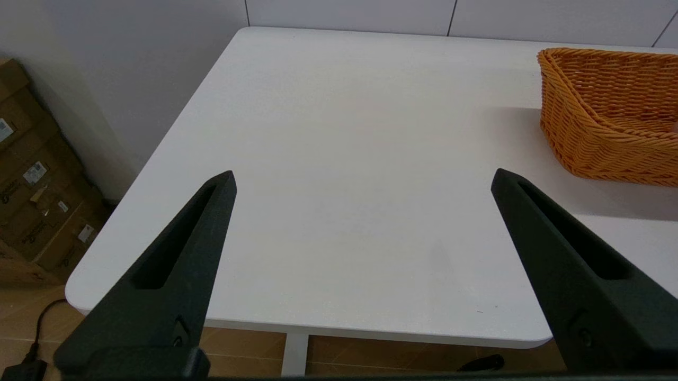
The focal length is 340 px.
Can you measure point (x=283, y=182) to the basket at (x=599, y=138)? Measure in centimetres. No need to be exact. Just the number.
34
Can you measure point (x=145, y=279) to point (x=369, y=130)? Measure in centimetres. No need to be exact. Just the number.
41
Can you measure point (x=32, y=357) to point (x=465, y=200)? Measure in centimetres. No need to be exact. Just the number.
118
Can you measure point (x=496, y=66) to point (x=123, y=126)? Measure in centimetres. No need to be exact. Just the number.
93
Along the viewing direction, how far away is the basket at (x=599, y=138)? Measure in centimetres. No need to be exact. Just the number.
35
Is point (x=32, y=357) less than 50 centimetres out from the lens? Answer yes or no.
no
